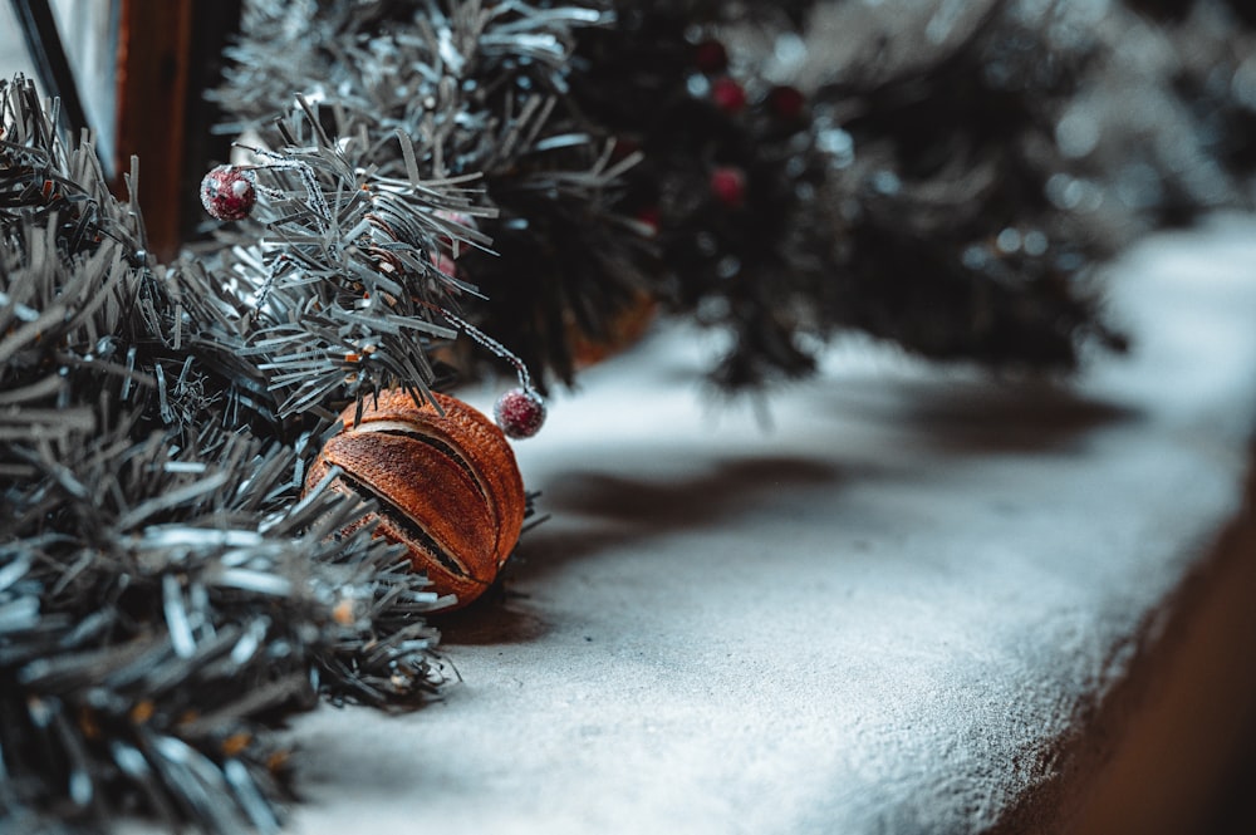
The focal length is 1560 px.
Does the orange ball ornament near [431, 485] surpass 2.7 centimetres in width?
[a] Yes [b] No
[a] Yes

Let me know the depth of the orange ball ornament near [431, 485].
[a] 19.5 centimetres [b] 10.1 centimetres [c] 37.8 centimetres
[c] 37.8 centimetres

